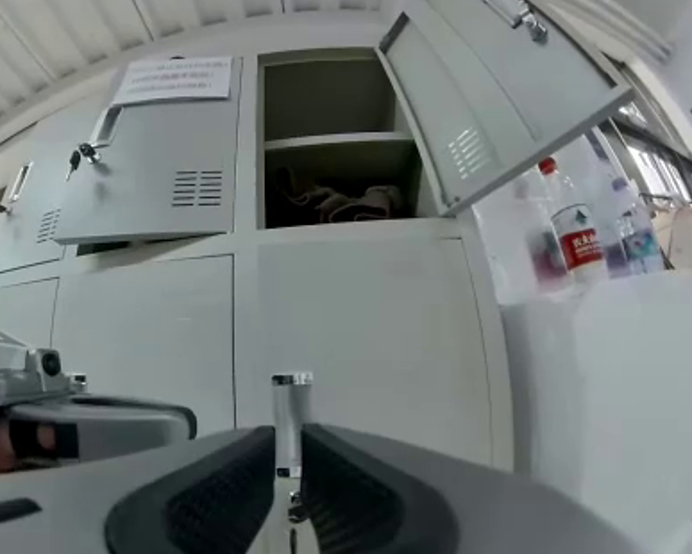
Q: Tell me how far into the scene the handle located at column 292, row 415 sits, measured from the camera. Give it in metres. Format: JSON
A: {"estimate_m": 0.252}
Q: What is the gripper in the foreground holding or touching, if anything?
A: Possibly the silver handle between its jaws
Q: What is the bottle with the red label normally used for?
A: It is normally used to hold drinking water.
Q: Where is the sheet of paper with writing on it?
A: It is on the upper part of a locker door, to the left of the wide-open compartment.
